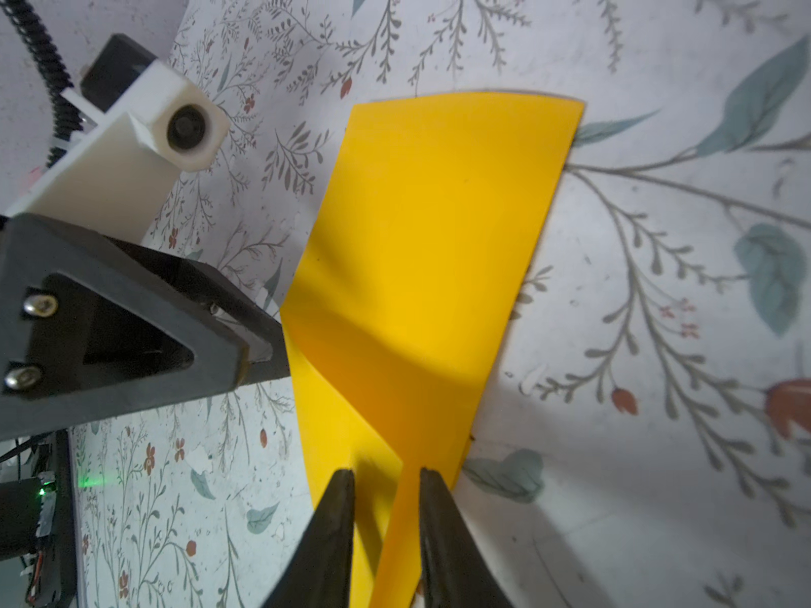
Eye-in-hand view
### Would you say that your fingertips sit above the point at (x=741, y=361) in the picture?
no

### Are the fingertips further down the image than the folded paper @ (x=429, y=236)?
yes

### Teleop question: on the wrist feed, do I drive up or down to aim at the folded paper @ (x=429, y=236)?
up

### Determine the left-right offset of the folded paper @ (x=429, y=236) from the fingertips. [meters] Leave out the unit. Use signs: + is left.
-0.017

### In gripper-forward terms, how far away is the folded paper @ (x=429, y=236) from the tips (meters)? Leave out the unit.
0.059

